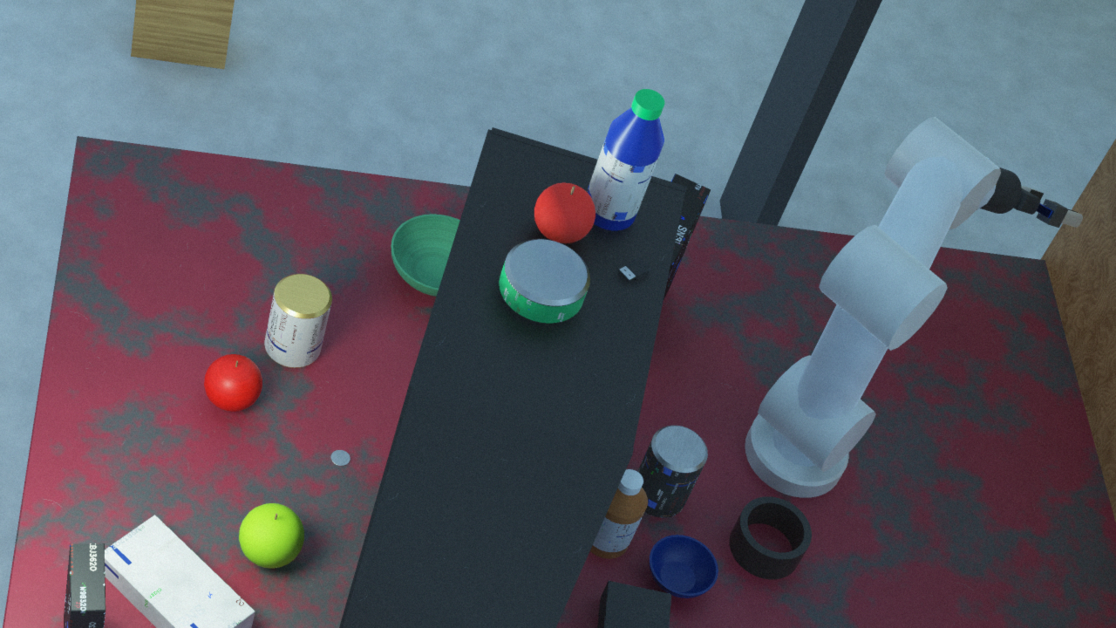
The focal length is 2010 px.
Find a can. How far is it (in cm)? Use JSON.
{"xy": [297, 320], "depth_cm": 254.1}
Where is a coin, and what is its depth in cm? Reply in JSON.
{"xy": [340, 458], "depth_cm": 254.1}
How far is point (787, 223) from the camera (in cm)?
397.4
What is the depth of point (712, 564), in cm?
253.8
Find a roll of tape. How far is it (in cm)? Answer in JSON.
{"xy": [779, 520], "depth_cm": 262.0}
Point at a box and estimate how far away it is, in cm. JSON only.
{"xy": [85, 587], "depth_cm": 216.4}
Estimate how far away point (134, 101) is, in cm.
377.5
